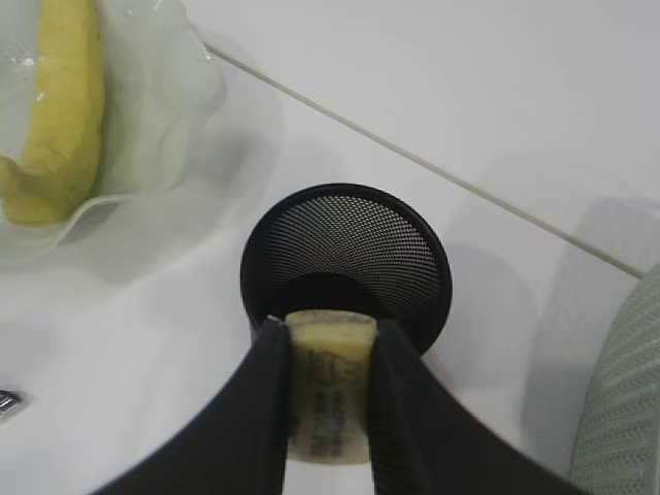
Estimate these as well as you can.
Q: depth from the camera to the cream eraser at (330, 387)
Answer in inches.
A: The cream eraser at (330, 387) sits about 4.2in away.
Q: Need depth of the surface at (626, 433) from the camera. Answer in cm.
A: 20.6cm, roughly.
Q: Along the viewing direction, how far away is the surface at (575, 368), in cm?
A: Depth: 29.4cm.
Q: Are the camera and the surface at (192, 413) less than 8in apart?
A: No.
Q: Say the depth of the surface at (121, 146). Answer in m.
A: The camera is 0.341m from the surface at (121, 146).
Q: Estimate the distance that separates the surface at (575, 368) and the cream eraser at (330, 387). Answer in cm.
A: Somewhere around 23.9cm.
